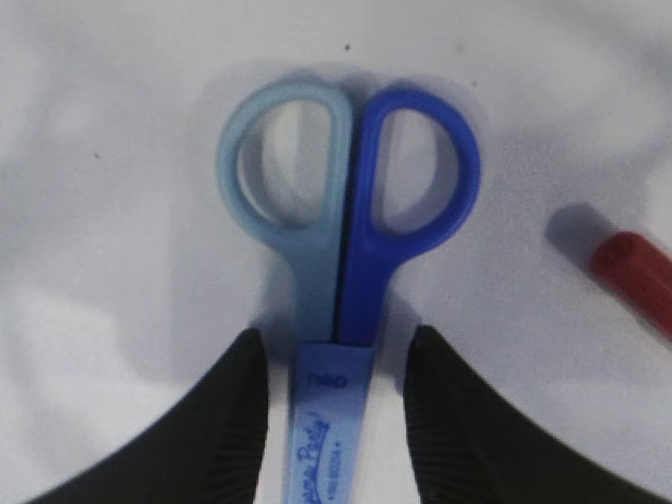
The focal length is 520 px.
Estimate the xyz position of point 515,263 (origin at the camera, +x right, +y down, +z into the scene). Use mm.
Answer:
(39, 2, 114)

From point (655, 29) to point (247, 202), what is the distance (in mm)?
87

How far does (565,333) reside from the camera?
0.119 meters

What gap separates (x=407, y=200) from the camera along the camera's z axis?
0.110 metres

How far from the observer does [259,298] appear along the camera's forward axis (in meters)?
0.117

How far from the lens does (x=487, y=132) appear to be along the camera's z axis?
106 mm

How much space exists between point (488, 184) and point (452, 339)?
0.119ft

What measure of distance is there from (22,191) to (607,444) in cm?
14.5

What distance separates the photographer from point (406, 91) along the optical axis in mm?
101

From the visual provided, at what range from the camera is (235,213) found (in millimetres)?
107

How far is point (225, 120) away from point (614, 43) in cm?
7.8

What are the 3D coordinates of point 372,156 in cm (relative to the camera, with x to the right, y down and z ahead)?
(0.7, -1.9, 10.3)

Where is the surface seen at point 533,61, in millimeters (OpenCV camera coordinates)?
(39, -38, 102)

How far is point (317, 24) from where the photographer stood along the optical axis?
10.0cm

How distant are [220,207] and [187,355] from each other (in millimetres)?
36

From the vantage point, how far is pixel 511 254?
114mm

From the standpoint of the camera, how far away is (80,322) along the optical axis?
0.119 metres
